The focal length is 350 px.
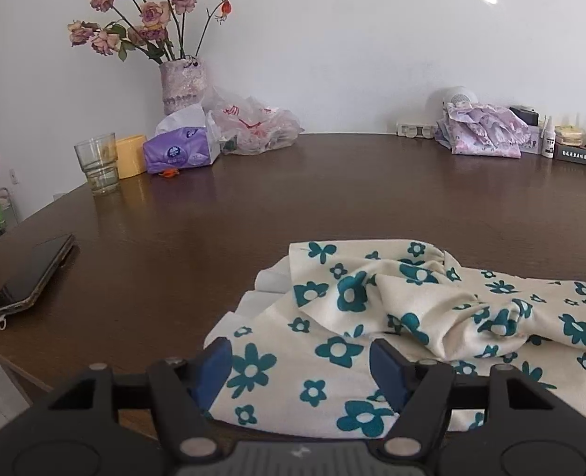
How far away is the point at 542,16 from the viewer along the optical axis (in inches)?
21.54

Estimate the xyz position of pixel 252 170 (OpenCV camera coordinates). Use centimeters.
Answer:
(-7.1, -11.8, 60.3)

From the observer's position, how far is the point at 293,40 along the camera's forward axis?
78.0cm

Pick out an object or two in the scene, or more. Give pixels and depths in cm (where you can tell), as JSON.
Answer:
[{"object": "dark wooden table", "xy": [301, 196], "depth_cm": 47.1}, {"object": "glass", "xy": [98, 163]}, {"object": "phone", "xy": [33, 276], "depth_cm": 32.0}, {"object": "plastic bag", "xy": [259, 124], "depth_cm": 76.6}, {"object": "tissue pack", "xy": [182, 152], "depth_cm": 64.5}]

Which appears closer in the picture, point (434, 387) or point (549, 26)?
point (434, 387)

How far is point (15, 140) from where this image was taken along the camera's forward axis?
50.75 inches

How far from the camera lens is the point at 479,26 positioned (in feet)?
2.053

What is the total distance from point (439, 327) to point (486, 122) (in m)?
0.567

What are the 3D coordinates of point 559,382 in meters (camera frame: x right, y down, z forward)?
(0.156, 0.081, 0.147)

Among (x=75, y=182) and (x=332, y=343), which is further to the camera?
(x=75, y=182)

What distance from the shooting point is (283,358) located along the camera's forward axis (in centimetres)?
21.2

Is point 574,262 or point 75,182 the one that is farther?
point 75,182

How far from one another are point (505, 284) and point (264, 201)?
12.59 inches

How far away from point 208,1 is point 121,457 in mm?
1020

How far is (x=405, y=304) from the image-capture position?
0.624 ft

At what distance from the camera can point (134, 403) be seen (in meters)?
0.081

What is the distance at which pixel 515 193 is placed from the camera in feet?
1.438

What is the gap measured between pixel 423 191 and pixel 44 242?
21.60 inches
